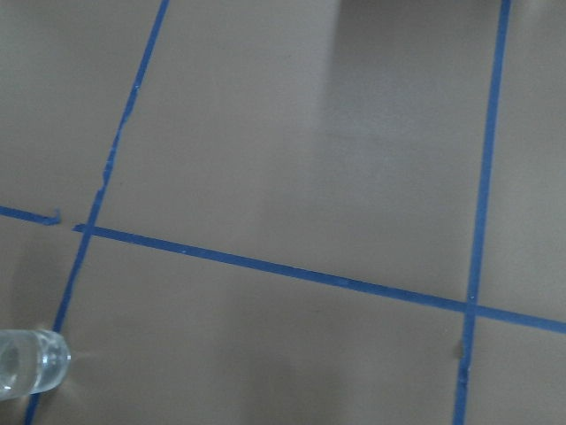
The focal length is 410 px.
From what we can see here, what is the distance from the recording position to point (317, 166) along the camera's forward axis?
17.26 inches

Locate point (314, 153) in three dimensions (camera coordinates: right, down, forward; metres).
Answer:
(0.033, -0.062, 0.442)

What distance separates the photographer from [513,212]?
40.4cm

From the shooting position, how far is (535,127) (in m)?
0.422

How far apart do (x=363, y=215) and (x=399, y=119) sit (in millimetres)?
114

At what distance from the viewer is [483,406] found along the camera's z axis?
36.6 cm

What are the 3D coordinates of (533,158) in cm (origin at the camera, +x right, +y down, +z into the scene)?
(25.4, -5.4, 41.5)

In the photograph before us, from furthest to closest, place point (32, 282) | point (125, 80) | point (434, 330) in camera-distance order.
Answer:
point (125, 80)
point (32, 282)
point (434, 330)

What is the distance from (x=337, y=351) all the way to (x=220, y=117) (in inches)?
11.04

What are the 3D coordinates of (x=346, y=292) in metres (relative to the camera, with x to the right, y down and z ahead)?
(0.061, 0.080, 0.403)

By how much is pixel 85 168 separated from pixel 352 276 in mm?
323

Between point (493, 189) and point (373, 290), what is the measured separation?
0.159 metres

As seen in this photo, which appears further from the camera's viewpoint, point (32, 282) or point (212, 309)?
point (32, 282)

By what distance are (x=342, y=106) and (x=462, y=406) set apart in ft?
1.045

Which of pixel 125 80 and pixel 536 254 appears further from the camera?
pixel 125 80

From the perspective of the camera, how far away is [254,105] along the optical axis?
46.4cm

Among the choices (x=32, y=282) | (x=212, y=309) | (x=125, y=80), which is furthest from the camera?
(x=125, y=80)

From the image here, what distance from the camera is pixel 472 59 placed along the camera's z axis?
449 millimetres

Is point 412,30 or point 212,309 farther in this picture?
point 412,30

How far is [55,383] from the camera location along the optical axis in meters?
0.405

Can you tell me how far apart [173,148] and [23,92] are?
0.217 m

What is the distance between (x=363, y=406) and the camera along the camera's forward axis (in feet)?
1.237

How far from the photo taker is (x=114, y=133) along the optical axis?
18.75 inches
